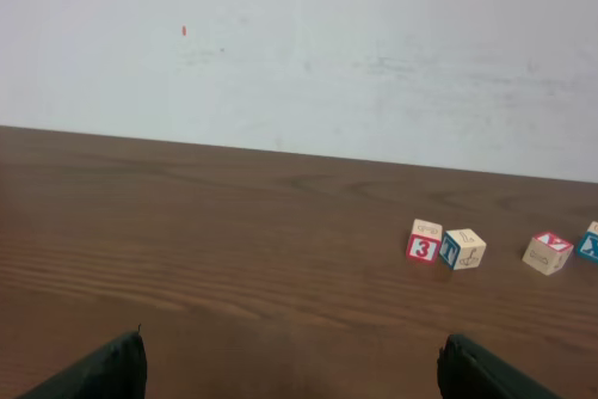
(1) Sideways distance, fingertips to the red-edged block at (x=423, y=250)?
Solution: Probably 0.132 m right.
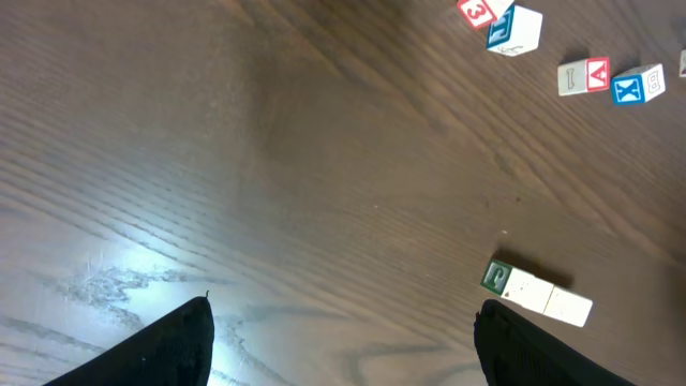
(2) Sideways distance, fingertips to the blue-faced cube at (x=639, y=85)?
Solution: Probably 0.292 m right.
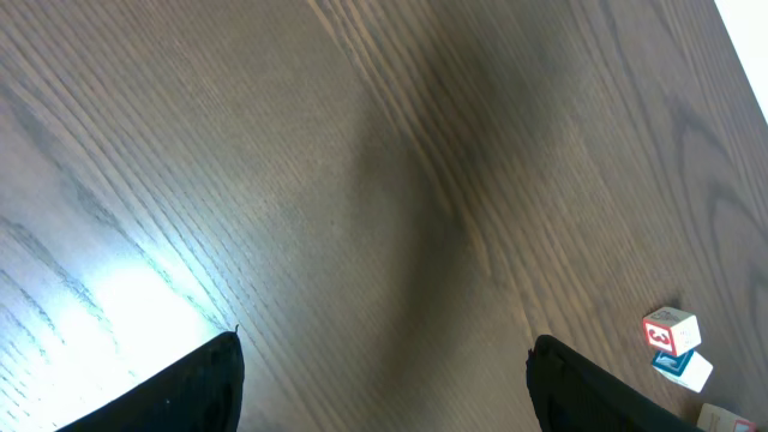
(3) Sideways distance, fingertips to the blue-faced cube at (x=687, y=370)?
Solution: Probably 0.276 m right.
